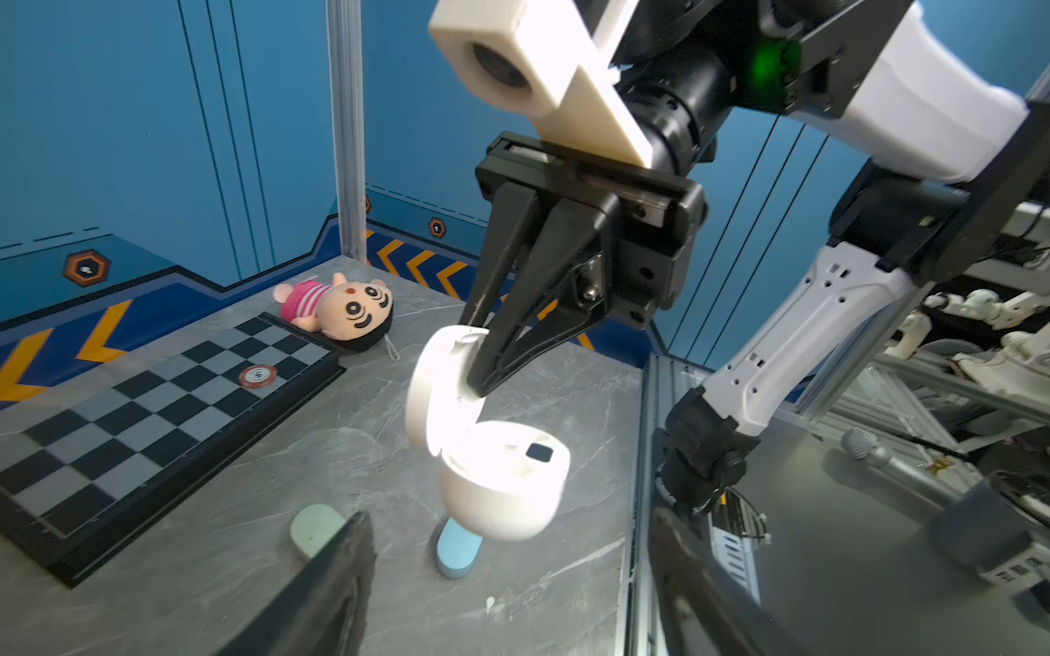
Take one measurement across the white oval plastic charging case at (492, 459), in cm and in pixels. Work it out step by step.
True size ~ 6.4 cm
Edge pixels: (421, 354), (541, 530)
Apparent size = sqrt((541 - 421)**2 + (530 - 354)**2) = 213 px
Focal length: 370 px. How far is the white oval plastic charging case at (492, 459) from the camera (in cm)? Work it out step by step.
Distance = focal length * true size / apparent size = 370 * 6.4 / 213 = 11.1 cm
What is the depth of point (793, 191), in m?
0.57
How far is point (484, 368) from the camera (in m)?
0.15
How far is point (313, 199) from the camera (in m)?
0.78
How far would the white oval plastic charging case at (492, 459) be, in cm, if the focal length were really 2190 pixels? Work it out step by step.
Distance = focal length * true size / apparent size = 2190 * 6.4 / 213 = 65.8 cm
